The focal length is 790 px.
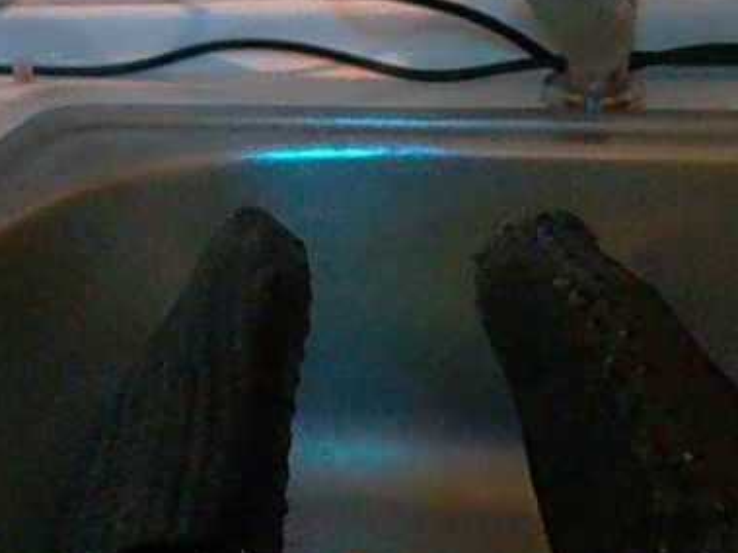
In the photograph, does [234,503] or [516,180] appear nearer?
[234,503]

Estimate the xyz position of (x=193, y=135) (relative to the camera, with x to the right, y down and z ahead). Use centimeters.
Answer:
(-7.8, -6.2, 33.8)

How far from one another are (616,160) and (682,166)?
2.6 cm

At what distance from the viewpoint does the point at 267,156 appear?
32.9cm

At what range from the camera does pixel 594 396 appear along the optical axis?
2.89 inches

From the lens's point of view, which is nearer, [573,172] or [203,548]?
[203,548]

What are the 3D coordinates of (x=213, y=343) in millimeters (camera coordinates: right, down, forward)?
(-14, 6, 72)

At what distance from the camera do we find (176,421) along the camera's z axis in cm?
6.5

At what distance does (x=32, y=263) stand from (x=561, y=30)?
0.736 ft

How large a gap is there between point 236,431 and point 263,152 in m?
0.273

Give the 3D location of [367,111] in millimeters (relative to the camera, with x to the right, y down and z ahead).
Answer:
(-1, -75, 349)

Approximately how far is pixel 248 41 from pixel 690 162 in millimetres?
220

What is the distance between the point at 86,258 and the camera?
0.999ft

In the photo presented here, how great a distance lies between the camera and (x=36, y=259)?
28.6cm

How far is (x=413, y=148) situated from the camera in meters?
0.329

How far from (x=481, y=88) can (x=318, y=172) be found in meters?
0.095

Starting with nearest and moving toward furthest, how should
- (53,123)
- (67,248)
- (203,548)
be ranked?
(203,548) < (67,248) < (53,123)

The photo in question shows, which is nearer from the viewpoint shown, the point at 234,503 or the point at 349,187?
the point at 234,503

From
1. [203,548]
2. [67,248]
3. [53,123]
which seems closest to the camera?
[203,548]

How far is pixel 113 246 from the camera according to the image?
1.025ft

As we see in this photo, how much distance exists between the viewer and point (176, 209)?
32.5 centimetres

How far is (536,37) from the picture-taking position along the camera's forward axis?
1.215 ft

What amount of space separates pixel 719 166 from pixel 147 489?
0.998 ft
